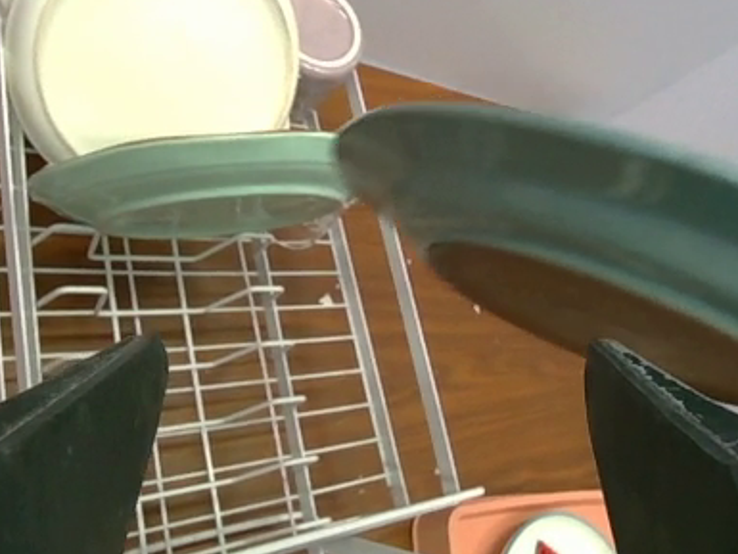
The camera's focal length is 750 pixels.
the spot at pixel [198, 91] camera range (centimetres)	47
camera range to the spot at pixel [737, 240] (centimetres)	17
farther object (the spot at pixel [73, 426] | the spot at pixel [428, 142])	spot at pixel [428, 142]
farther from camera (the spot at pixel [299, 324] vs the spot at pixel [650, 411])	spot at pixel [299, 324]
